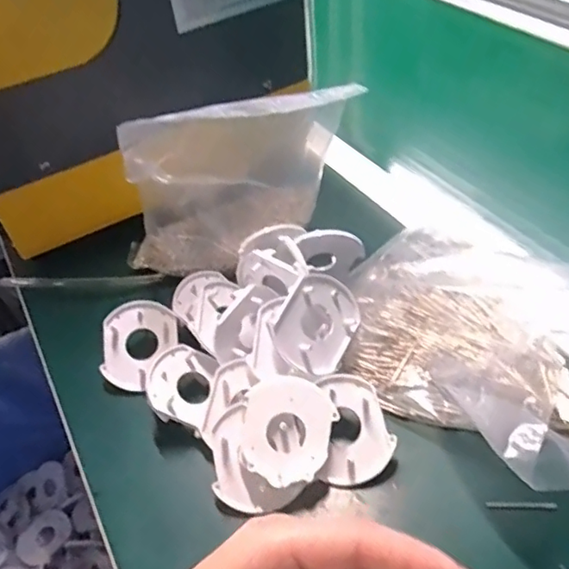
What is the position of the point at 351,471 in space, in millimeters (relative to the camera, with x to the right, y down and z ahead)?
(44, 122, 369)

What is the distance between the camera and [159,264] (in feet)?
1.71

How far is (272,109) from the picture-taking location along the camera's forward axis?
0.41 metres

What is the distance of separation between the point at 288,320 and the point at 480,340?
15.7 centimetres

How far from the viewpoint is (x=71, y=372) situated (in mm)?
473

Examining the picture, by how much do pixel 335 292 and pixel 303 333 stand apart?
0.04 metres

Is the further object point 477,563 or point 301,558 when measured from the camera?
point 477,563

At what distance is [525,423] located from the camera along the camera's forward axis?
320 mm

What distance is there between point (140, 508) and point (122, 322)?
143mm

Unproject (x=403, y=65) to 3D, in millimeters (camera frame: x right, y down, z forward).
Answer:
(340, -625, 1603)

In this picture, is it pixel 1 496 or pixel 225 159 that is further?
pixel 1 496

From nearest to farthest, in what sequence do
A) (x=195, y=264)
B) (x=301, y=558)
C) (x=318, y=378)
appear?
1. (x=301, y=558)
2. (x=318, y=378)
3. (x=195, y=264)

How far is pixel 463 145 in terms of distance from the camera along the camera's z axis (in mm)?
1761

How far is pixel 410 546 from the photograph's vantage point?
176 millimetres

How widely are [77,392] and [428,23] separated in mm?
1423

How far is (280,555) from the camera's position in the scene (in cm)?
18.0

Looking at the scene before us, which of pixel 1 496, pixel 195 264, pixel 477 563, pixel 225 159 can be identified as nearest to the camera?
pixel 477 563

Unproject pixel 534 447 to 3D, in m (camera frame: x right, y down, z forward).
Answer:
(0.139, 0.090, 0.311)

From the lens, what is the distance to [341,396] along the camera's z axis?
38.5 cm

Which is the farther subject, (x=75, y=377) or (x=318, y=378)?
(x=75, y=377)

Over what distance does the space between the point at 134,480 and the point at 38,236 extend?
0.26m

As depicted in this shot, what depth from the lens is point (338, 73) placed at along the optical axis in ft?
5.32

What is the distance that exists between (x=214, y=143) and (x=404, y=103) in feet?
4.60
